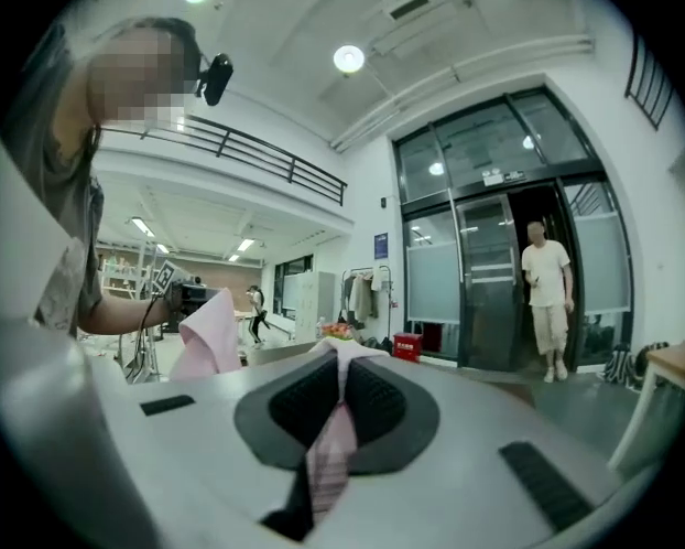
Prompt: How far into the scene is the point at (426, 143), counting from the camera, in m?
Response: About 2.61 meters.

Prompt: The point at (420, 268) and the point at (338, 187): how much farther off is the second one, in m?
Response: About 0.90 meters.

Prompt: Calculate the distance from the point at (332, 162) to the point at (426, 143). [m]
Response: About 2.18 meters.

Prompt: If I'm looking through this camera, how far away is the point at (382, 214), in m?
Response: About 2.89 meters.

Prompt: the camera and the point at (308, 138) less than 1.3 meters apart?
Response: No.

